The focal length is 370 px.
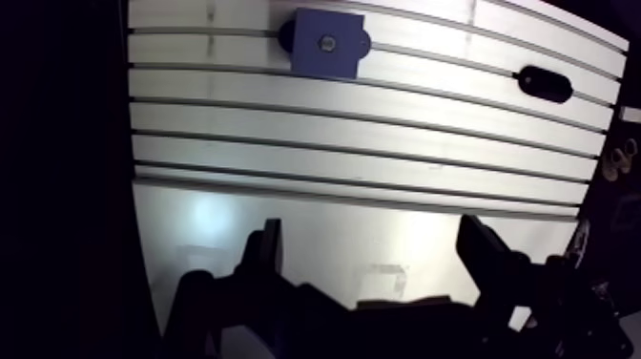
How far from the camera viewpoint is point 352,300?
0.632 m

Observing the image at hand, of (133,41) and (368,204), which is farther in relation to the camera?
(368,204)

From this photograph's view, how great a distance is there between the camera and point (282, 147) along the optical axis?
0.513 meters

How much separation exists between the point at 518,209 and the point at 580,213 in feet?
0.535

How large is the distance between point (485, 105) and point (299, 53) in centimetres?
28.9

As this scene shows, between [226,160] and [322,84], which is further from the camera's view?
[226,160]

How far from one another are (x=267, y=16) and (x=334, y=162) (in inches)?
8.79

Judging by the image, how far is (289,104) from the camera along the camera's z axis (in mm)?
485

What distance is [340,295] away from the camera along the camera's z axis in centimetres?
62.6

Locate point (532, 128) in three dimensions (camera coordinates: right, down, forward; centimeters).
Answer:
(35.5, -8.6, 49.3)

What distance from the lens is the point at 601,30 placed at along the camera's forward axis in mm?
412

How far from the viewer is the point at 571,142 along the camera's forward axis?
501mm

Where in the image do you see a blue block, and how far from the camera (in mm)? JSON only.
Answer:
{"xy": [327, 44], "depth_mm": 383}

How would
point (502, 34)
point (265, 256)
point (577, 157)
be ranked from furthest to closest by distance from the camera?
point (577, 157), point (502, 34), point (265, 256)

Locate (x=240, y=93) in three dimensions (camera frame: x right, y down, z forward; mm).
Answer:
(-89, -121, 478)

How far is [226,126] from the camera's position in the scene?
0.499 metres

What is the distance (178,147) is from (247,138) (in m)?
0.104

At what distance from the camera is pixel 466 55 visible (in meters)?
0.449
